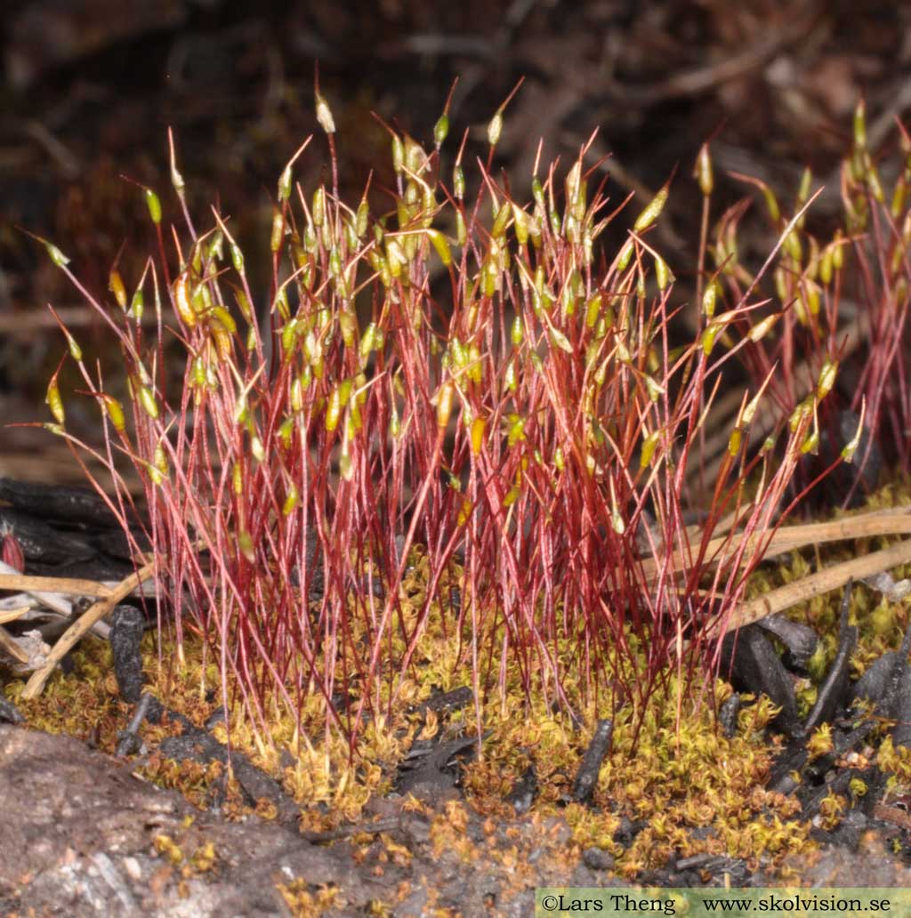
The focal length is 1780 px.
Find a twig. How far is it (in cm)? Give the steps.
Pixel: (84, 627)
Endpoints: (22, 695), (150, 561)
Apparent span = sqrt((150 - 22)^2 + (695 - 561)^2) = 185 px
Physical span: about 1.1 cm
Depth = focal length * physical span / apparent span = 1780 * 1.1 / 185 = 10.6 cm
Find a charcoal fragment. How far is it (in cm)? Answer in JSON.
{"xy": [835, 670], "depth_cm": 9.7}
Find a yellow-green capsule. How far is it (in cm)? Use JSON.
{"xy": [183, 300], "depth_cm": 9.4}
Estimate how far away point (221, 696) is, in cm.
10.0
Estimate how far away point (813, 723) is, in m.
0.097
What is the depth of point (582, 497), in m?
0.098
